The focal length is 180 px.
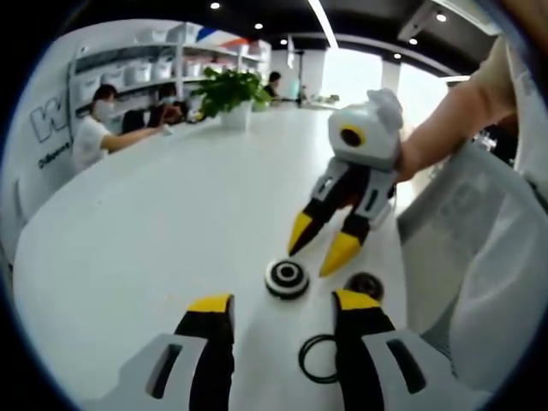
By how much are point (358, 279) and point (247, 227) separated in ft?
0.507

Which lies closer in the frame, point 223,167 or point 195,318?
point 195,318

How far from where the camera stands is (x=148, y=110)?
1.458m

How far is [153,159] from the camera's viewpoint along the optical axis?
475mm

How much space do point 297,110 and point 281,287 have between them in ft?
5.332

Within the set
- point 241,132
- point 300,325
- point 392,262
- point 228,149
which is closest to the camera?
point 300,325

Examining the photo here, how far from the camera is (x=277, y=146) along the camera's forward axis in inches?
20.85

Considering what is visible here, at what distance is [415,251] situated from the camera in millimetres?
222

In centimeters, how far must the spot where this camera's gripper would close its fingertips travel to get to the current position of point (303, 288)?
5.0

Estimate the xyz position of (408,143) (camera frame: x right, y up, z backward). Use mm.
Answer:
(187, 97, -201)

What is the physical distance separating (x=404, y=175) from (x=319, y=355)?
0.233 meters

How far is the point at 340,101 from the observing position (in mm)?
3531

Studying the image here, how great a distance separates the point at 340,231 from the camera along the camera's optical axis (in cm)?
17.1

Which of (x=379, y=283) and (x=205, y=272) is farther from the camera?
(x=205, y=272)

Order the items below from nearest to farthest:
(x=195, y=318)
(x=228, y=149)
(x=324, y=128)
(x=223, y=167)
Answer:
(x=195, y=318) → (x=223, y=167) → (x=228, y=149) → (x=324, y=128)

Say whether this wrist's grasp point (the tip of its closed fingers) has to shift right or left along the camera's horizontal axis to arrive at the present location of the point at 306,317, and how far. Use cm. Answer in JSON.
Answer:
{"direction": "right", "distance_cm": 2.2}

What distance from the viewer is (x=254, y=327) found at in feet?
0.453

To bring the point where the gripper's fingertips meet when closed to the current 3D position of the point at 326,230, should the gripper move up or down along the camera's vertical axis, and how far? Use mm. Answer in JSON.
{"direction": "up", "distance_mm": 31}

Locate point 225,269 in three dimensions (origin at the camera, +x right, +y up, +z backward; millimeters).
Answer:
(-59, -65, -188)

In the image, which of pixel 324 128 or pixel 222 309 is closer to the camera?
pixel 222 309

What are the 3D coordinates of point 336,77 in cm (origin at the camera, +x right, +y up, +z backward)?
(149.4, 351.2, -369.6)

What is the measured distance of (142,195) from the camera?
0.303 metres

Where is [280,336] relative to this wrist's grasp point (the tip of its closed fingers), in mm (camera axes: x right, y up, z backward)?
(-3, -51, -16)

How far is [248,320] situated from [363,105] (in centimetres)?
23.3

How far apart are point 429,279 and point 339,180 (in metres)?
0.191

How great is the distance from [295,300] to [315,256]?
62mm

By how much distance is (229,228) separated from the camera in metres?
0.241
